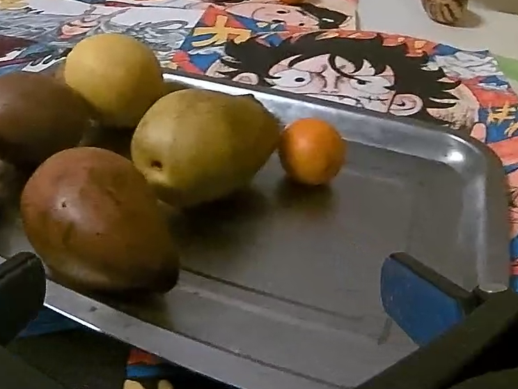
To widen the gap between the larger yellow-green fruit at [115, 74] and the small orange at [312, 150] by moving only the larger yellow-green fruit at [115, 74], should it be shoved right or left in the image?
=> left
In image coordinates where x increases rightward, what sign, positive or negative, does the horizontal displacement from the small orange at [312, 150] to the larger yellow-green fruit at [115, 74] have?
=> negative
